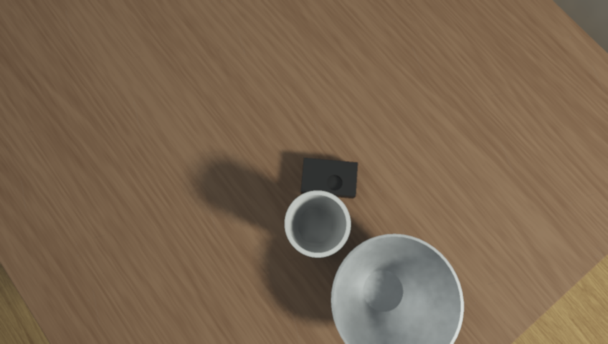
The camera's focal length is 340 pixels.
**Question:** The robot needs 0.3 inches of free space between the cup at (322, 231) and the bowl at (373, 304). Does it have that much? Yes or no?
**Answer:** Yes

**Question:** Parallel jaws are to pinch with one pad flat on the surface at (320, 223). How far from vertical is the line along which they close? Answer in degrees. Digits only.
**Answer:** 0

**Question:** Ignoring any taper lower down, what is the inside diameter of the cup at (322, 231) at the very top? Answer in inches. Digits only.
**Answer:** 2.3

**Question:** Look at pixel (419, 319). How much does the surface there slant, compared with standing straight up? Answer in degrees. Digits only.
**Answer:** 36

